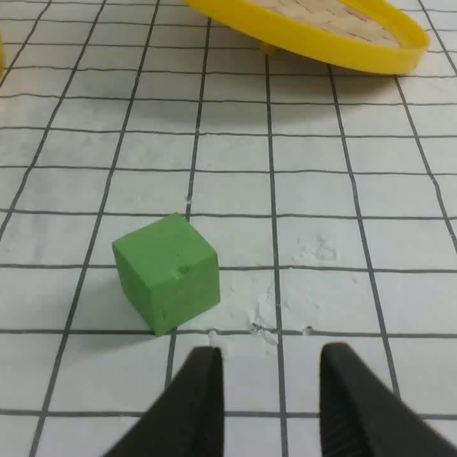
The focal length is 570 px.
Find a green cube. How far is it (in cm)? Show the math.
Position in the image: (166, 273)
Opposite edges: (144, 226), (194, 316)
Size in pixels = sqrt((194 - 144)^2 + (316 - 226)^2) = 103 px
Actual size ≈ 4.8 cm
Distance = focal length * actual size / size in pixels = 570 * 4.8 / 103 = 26.6 cm
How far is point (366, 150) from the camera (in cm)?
37.4
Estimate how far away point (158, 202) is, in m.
0.332
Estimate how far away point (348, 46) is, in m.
0.352
